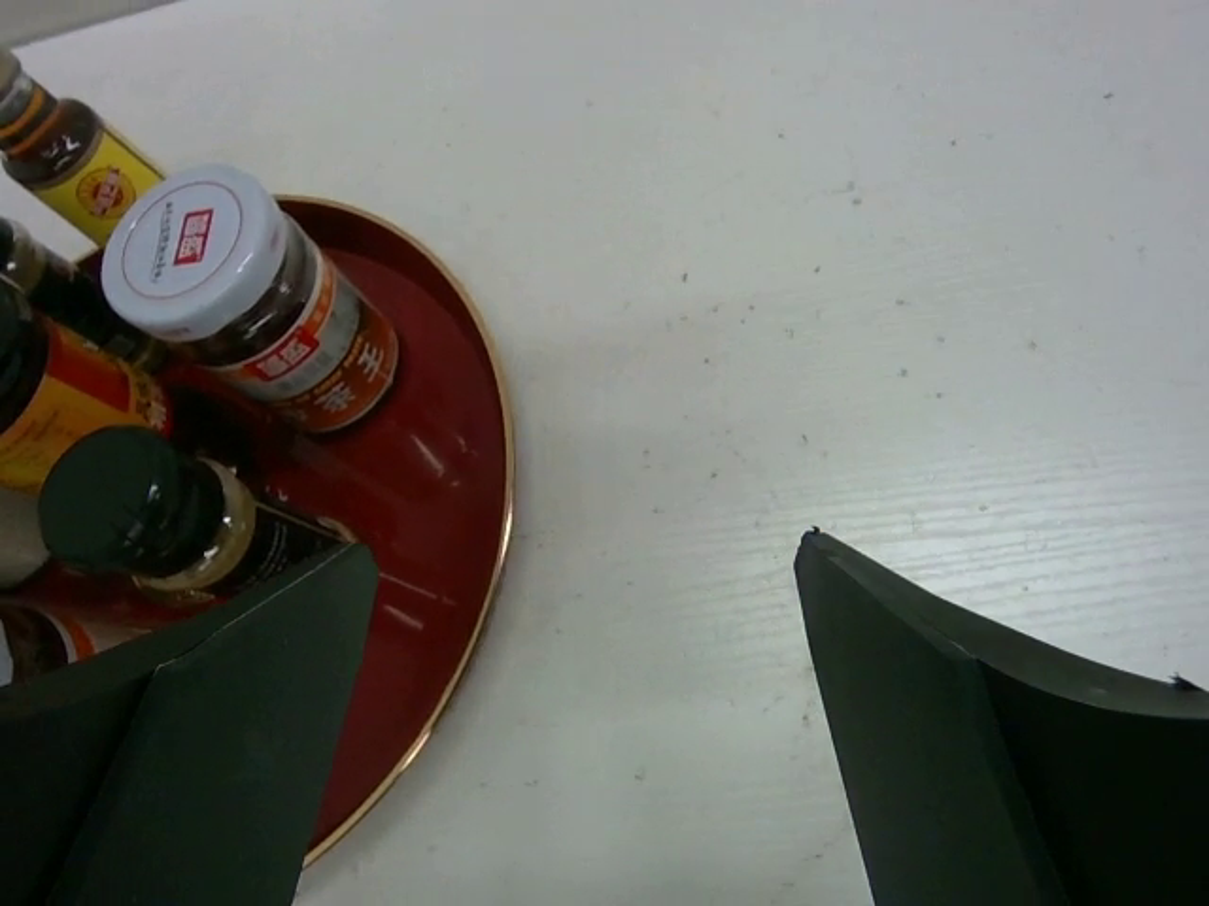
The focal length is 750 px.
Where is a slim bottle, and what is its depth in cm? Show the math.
Location: (61, 150)
Opposite edges: (25, 185), (87, 106)
Size in pixels = sqrt((87 - 25)^2 + (185 - 106)^2) = 100 px
True size: about 3.5 cm
Depth = focal length * true size / size in pixels = 750 * 3.5 / 100 = 26.2 cm
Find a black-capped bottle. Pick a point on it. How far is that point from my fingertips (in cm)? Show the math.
Where the fingertips would meet: at (582, 556), depth: about 14.9 cm
Black-capped bottle: at (153, 514), depth: about 19.5 cm
Ahead = object depth - fingertip depth = 19.5 - 14.9 = 4.6 cm
Right of the fingertips: about -11.5 cm
Down from the fingertips: about -0.5 cm
Distance = sqrt(ahead^2 + right^2 + down^2) = sqrt(4.6^2 + (-11.5)^2 + (-0.5)^2) = 12.4 cm
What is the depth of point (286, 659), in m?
0.109
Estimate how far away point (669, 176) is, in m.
0.327
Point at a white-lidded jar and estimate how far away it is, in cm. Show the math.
Location: (208, 265)
Opposite edges: (197, 362), (315, 244)
Size in pixels = sqrt((315 - 197)^2 + (362 - 244)^2) = 167 px
True size: about 5.6 cm
Depth = focal length * true size / size in pixels = 750 * 5.6 / 167 = 25.1 cm
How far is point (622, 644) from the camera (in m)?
0.261
